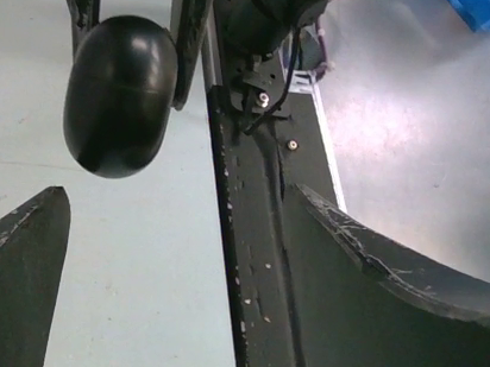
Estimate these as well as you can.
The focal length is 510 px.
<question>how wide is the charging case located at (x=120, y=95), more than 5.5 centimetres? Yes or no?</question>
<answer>no</answer>
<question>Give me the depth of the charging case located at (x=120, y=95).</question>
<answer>~110 millimetres</answer>
